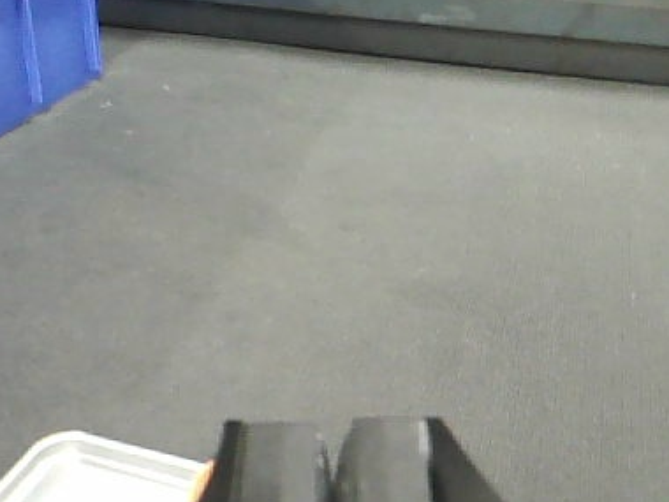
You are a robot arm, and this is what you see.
<question>Which of these is closer to the viewer: point column 305, row 71 or point column 597, row 374? Answer in a sentence.</question>
<answer>I'd say point column 597, row 374.</answer>
<question>Please report the distance between the lens and point column 11, row 57. A rough figure will do. Tell me briefly.</question>
<answer>Maybe 738 mm.</answer>
<question>Between point column 472, row 46 and point column 120, row 289, which is nearer the lens? Answer in a sentence.</question>
<answer>Point column 120, row 289 sits closer.</answer>
<question>What is the distance between the camera and point column 97, row 369? A rough figure will do. Tell me briefly.</question>
<answer>481 mm, roughly.</answer>
<question>Please tell me the depth of point column 613, row 353 as seen from the camera. A rough figure will do. Tell me briefly.</question>
<answer>About 499 mm.</answer>
